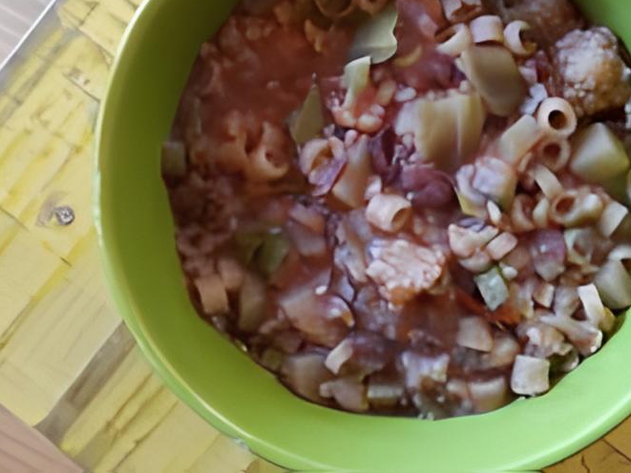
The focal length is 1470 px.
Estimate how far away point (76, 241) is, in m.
0.36
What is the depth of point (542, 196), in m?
0.35
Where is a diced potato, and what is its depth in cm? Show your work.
Pixel: (449, 129)
Opposite edges: (431, 160), (469, 93)
Span in the image = √((469 - 431)² + (160 - 93)²) = 77 px
Actual span ≈ 1.8 cm
Distance = focal length × actual span / span in the image = 1470 × 1.8 / 77 = 34.4 cm
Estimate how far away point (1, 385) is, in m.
0.36
